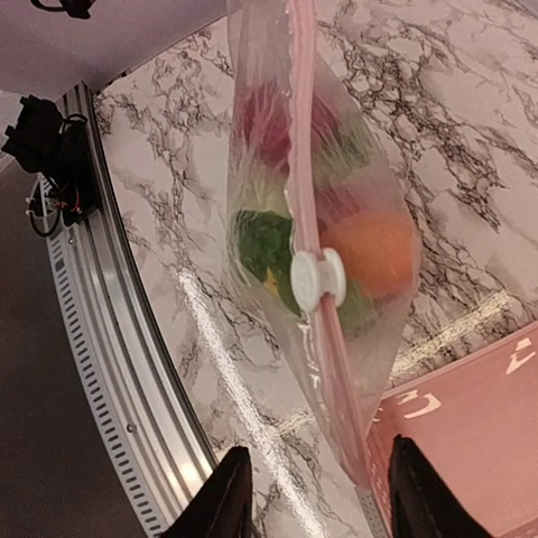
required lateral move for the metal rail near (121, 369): left
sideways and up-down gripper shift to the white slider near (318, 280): right: 0 cm, up: 4 cm
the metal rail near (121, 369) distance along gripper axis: 26 cm
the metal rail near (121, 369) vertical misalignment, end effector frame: down: 20 cm
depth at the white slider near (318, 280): 9 cm
